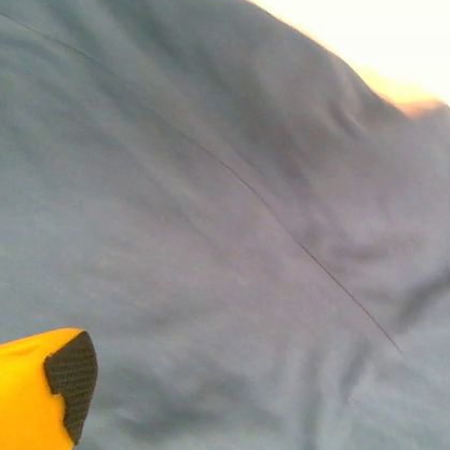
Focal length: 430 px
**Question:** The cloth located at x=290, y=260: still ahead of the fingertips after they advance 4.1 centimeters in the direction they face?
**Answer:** Yes

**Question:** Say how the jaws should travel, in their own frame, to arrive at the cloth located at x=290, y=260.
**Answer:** Right: 0.1 centimeters, down: 4.1 centimeters, forward: 9.7 centimeters

